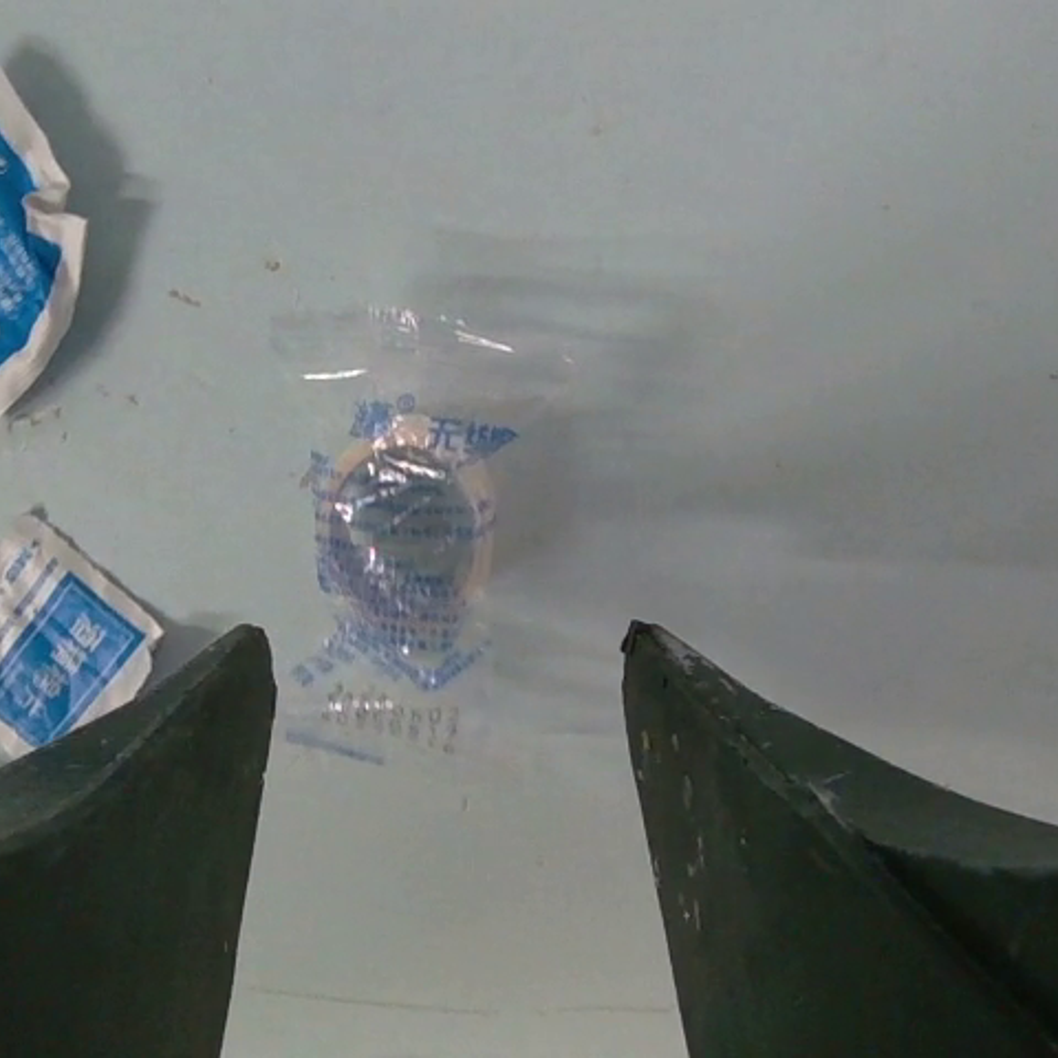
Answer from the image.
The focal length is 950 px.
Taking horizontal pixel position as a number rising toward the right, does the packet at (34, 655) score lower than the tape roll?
Yes
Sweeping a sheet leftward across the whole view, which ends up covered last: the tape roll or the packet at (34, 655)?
The packet
